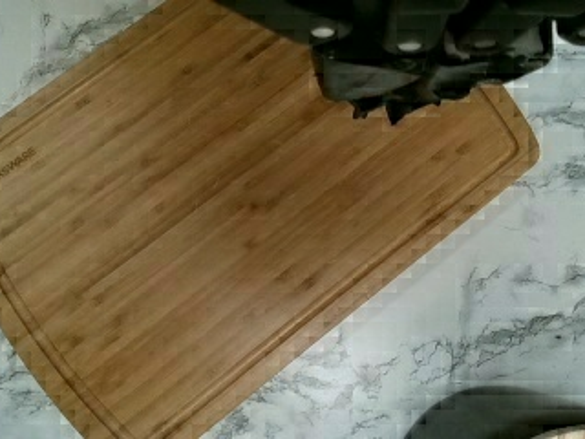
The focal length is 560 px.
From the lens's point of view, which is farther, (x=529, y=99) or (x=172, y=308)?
(x=529, y=99)

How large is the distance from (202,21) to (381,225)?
22.5 centimetres

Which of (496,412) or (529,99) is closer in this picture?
(496,412)

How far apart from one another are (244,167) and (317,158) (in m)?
0.058

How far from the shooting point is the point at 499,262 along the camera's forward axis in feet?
1.433

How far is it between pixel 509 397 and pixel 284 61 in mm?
309

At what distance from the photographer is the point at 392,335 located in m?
0.424

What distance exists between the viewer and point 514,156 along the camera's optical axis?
0.440m

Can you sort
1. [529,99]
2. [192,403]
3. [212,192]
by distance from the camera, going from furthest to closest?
[529,99]
[212,192]
[192,403]

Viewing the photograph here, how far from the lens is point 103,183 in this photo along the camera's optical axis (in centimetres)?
43.8

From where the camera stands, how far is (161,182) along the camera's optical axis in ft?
1.437

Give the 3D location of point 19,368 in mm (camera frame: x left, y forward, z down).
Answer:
(205, 421, 112)

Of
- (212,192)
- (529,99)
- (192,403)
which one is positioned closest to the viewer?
(192,403)

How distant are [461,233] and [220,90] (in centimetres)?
22.2

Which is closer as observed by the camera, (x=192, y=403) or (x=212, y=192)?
(x=192, y=403)

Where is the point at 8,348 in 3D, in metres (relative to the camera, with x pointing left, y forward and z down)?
(0.215, 0.425, 0.097)

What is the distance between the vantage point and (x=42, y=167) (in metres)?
0.442

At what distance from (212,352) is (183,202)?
0.379 ft

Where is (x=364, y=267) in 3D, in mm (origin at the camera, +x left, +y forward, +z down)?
(-54, 424, 36)

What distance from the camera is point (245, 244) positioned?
427 millimetres

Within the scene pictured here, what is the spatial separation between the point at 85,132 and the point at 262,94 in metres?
0.145

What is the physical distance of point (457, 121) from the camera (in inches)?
17.55

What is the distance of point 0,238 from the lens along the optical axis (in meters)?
0.432
